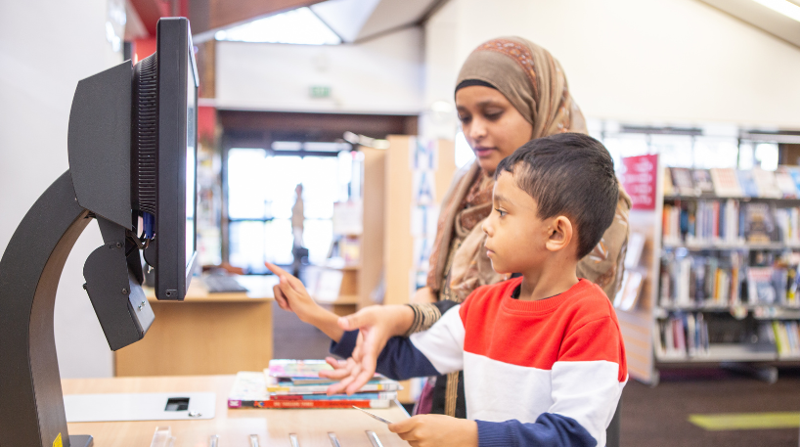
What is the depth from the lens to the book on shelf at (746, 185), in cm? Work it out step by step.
Edge pixels: (743, 170), (752, 197)
Real span parallel to the image plane: about 22.8 cm
Span in the image = sqrt((752 - 743)^2 + (197 - 170)^2) = 28 px
Focal length: about 580 px
Depth = focal length * real span / span in the image = 580 * 22.8 / 28 = 472.3 cm
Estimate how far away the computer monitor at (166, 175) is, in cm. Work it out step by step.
Edge pixels: (166, 17), (171, 300)
Real span parallel to the image plane: about 35.6 cm
Span in the image = sqrt((171 - 166)^2 + (300 - 17)^2) = 283 px
Depth = focal length * real span / span in the image = 580 * 35.6 / 283 = 73.0 cm
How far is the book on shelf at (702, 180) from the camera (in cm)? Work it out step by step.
Edge pixels: (701, 169), (701, 194)
Real span parallel to the image plane: about 20.6 cm
Span in the image = 194 - 169 = 25 px
Depth = focal length * real span / span in the image = 580 * 20.6 / 25 = 477.9 cm
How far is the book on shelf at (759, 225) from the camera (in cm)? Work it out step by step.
Edge pixels: (761, 202), (761, 243)
Real span parallel to the image plane: about 32.3 cm
Span in the image = 243 - 202 = 41 px
Depth = focal length * real span / span in the image = 580 * 32.3 / 41 = 456.9 cm
